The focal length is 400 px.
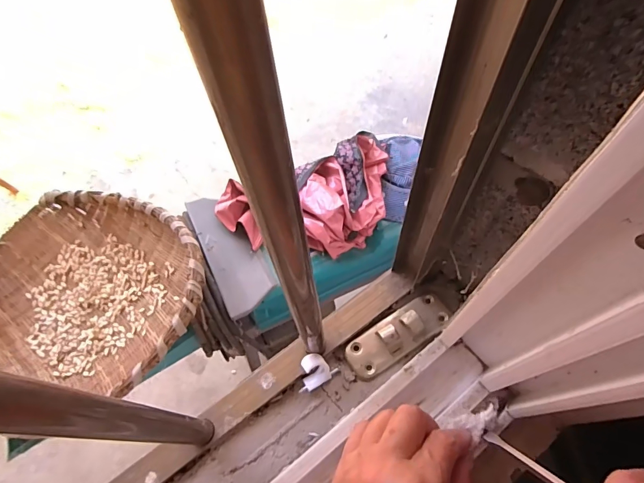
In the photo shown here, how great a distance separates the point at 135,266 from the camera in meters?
0.765

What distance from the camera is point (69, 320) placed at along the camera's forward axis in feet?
2.449

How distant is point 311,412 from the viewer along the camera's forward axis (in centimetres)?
33.4

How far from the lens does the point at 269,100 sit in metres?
0.107

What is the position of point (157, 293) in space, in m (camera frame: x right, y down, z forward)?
(-0.299, 0.095, 0.734)

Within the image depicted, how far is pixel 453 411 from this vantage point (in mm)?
303

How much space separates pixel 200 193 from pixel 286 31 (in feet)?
2.777

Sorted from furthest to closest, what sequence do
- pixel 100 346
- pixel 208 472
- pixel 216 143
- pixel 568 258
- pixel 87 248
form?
pixel 216 143
pixel 87 248
pixel 100 346
pixel 208 472
pixel 568 258

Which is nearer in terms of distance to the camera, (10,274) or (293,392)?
(293,392)

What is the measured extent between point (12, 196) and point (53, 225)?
4.115ft

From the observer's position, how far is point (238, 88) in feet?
0.326

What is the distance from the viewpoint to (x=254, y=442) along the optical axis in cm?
32.4

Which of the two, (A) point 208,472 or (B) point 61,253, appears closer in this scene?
(A) point 208,472

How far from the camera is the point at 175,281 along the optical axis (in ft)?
2.396

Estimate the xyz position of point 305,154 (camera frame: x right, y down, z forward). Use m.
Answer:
(-0.072, -0.380, 1.738)

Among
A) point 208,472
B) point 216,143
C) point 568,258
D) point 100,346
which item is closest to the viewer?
point 568,258

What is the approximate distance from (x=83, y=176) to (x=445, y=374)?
190.9 centimetres

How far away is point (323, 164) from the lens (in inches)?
34.15

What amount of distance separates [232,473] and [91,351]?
52.1cm

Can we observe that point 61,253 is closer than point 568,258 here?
No

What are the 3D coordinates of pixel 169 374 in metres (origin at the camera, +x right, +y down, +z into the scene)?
(-0.493, 0.432, 1.308)

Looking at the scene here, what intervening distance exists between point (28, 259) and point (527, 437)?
86.5 centimetres

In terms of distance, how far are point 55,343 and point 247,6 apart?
82.4cm
